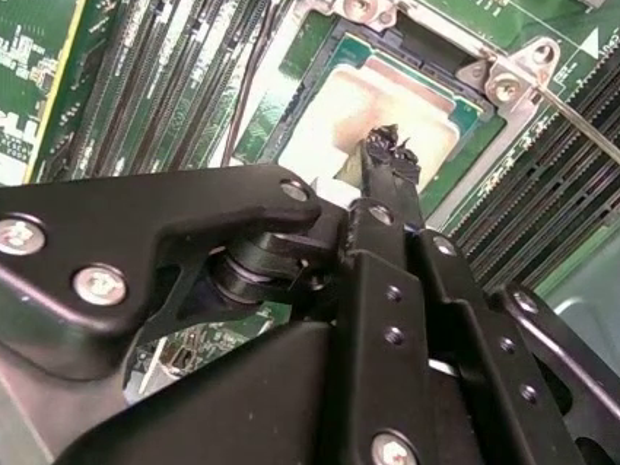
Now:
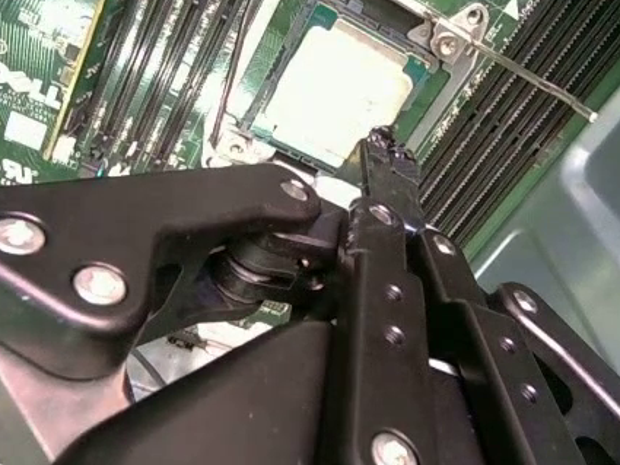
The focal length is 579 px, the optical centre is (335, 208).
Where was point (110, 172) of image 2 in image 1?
hidden
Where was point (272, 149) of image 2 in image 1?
hidden
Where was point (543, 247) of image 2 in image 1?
[606, 328]
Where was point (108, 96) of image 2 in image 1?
[95, 134]
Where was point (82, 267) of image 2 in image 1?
on the gripper
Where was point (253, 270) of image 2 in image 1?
moved
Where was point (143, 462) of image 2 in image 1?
on the gripper
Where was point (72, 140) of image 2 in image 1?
hidden
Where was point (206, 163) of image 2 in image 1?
hidden
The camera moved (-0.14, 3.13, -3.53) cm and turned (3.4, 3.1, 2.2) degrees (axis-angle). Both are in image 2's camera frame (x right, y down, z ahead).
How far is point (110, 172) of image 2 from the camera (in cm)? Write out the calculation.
Match in image 1: hidden, so can't triangulate
Estimated depth ≈ 20.6 cm
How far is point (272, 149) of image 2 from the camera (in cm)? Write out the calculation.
Match in image 1: hidden, so can't triangulate
Estimated depth ≈ 21.8 cm
